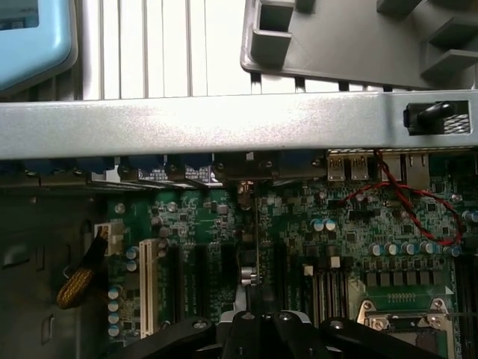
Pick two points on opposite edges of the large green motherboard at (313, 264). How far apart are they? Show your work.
Actual size: about 27.5 cm
Opposite edges: (109, 256), (455, 271)
Apparent size = sqrt((455 - 109)^2 + (271 - 256)^2) = 346 px
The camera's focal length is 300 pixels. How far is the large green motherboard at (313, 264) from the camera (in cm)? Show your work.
Depth = focal length * actual size / apparent size = 300 * 27.5 / 346 = 23.8 cm
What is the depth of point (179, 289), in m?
0.23
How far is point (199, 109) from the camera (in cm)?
8.5
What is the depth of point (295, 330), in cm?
9.6
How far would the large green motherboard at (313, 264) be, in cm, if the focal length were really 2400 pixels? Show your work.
Depth = focal length * actual size / apparent size = 2400 * 27.5 / 346 = 190.8 cm
